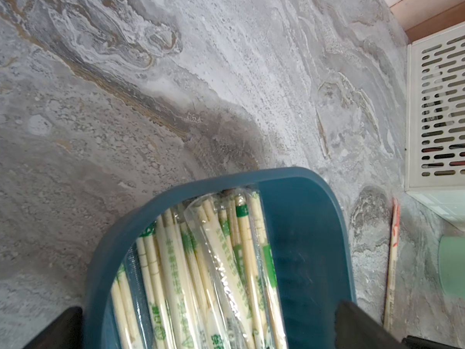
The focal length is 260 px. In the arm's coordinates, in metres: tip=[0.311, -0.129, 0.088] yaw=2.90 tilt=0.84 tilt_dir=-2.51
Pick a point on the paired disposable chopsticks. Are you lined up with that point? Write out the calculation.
Paired disposable chopsticks: at (198, 292)
Going straight down, the gripper lands at: (151, 281)
Offset right in the image ≈ 0.026 m
Offset up in the image ≈ -0.008 m
Image right, in the arm's axes = (cos(yaw), sin(yaw)) = (cos(2.90), sin(2.90)) = (-0.971, 0.239)
Image up, in the arm's axes = (-sin(yaw), cos(yaw)) = (-0.239, -0.971)
Move = offset right × image right + offset up × image up = 0.026 × (-0.971, 0.239) + (-0.008) × (-0.239, -0.971) = (-0.023, 0.014) m
New position = tip + move = (0.311, -0.129) + (-0.023, 0.014) = (0.288, -0.115) m
Length of the move = √((-0.023)² + 0.014²) = 0.027 m
Lined up (within 0.02 m)? 0.027 ≥ 0.02, so no
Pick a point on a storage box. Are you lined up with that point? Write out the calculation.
Storage box: at (307, 236)
Going straight down, the gripper lands at: (151, 281)
Offset right in the image ≈ 0.113 m
Offset up in the image ≈ 0.017 m
Image right, in the arm's axes = (cos(yaw), sin(yaw)) = (cos(2.90), sin(2.90)) = (-0.971, 0.239)
Image up, in the arm's axes = (-sin(yaw), cos(yaw)) = (-0.239, -0.971)
Move = offset right × image right + offset up × image up = 0.113 × (-0.971, 0.239) + 0.017 × (-0.239, -0.971) = (-0.114, 0.010) m
New position = tip + move = (0.311, -0.129) + (-0.114, 0.010) = (0.197, -0.119) m
Length of the move = √((-0.114)² + 0.010²) = 0.114 m
Lined up (within 0.02 m)? 0.114 ≥ 0.02, so no
